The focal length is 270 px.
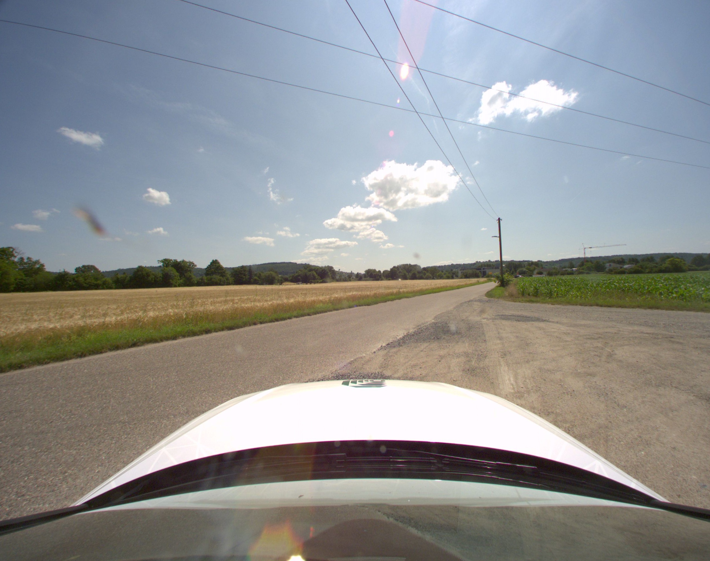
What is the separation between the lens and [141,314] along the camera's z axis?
7.92 metres

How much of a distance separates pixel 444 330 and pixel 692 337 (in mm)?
5218

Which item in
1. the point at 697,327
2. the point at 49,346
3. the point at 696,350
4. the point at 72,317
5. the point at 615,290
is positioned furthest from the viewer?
the point at 615,290

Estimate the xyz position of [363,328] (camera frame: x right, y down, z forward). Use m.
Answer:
(0.10, 1.45, 7.82)

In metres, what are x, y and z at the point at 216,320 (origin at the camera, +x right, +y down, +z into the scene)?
(-5.01, 1.43, 9.30)

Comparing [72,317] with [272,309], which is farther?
[272,309]

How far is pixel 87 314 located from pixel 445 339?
10.6 meters

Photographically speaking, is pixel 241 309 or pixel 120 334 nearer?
pixel 120 334

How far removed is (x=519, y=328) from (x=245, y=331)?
25.5 ft

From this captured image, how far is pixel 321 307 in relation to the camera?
12552 mm

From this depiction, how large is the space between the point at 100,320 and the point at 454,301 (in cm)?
1527

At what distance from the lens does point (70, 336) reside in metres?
6.50

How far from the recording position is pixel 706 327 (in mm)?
6831

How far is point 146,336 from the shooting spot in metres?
6.32

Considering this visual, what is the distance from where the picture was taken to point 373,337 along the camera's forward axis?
21.9 ft

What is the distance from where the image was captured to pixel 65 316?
785 cm

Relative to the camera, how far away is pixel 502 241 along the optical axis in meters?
31.5

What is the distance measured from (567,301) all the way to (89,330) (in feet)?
58.2

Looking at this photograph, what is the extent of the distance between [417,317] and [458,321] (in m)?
1.85

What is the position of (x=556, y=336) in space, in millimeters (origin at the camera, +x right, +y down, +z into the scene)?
(4697, 1364, 6362)

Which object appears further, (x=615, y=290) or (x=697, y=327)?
(x=615, y=290)

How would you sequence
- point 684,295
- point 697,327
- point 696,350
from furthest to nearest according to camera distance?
point 684,295
point 697,327
point 696,350

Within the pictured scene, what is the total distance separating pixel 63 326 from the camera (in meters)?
6.50
